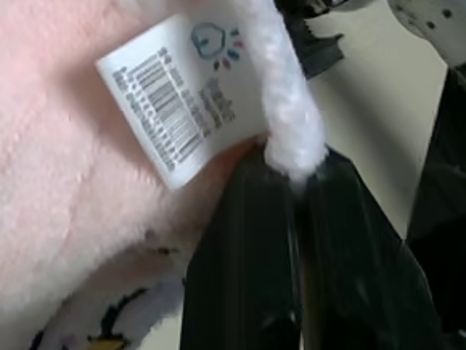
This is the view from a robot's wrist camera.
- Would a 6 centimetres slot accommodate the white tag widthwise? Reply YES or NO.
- YES
